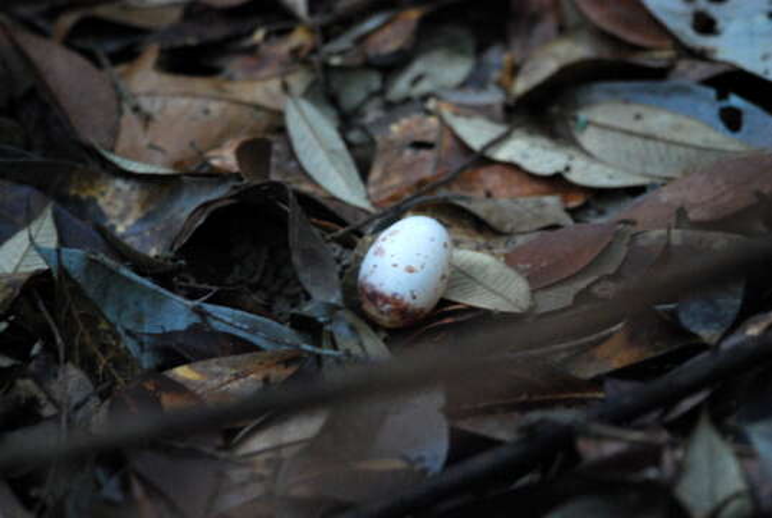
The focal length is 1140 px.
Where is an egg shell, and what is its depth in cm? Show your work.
Location: (406, 271)
Opposite edges: (378, 323), (433, 219)
Apparent size = √((433 - 378)² + (323 - 219)²) = 118 px
True size ≈ 2.8 cm
Distance = focal length × true size / apparent size = 1140 × 2.8 / 118 = 27.1 cm
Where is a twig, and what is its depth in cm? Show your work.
Location: (424, 189)
Opposite edges: (328, 238), (513, 130)
Apparent size = √((513 - 328)² + (238 - 130)²) = 214 px
True size ≈ 5.8 cm
Distance = focal length × true size / apparent size = 1140 × 5.8 / 214 = 30.9 cm
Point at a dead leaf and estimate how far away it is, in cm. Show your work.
Location: (539, 153)
Opposite edges: (443, 120), (651, 182)
Apparent size = √((651 - 443)² + (182 - 120)²) = 217 px
True size ≈ 6.1 cm
Distance = focal length × true size / apparent size = 1140 × 6.1 / 217 = 32.0 cm
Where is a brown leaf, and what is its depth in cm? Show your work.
Location: (210, 87)
Opposite edges: (121, 75), (304, 89)
Apparent size = √((304 - 121)² + (89 - 75)²) = 184 px
True size ≈ 5.6 cm
Distance = focal length × true size / apparent size = 1140 × 5.6 / 184 = 34.7 cm
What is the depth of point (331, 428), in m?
0.249
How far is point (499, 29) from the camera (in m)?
0.379
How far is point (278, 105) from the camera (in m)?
0.342
